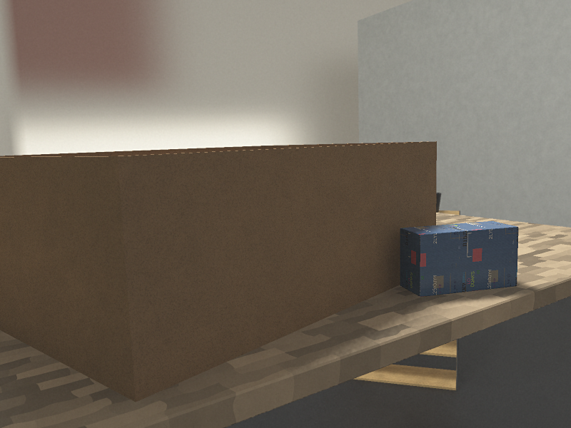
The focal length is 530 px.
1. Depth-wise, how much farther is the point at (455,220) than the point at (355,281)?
705 millimeters
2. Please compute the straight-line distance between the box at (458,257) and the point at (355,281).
162 millimeters
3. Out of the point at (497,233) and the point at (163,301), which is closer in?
The point at (163,301)
